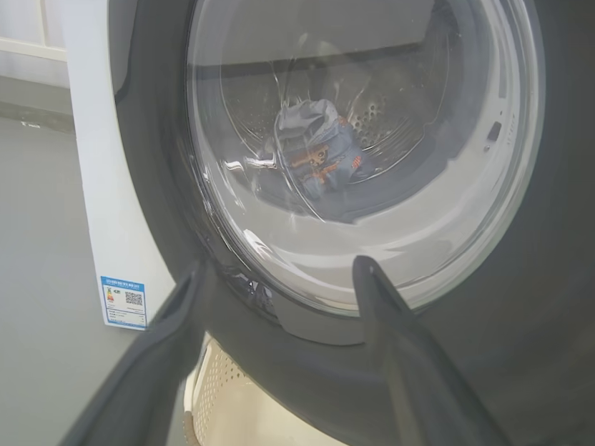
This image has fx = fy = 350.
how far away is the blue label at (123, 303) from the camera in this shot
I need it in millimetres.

Depth: 559 mm.

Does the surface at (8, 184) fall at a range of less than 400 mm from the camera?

no

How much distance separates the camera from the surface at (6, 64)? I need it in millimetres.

Roughly 1190 mm from the viewpoint.

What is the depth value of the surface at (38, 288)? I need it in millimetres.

Roughly 652 mm.

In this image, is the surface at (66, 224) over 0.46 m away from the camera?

yes

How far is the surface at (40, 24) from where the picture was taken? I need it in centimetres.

I'd estimate 106.0 cm.

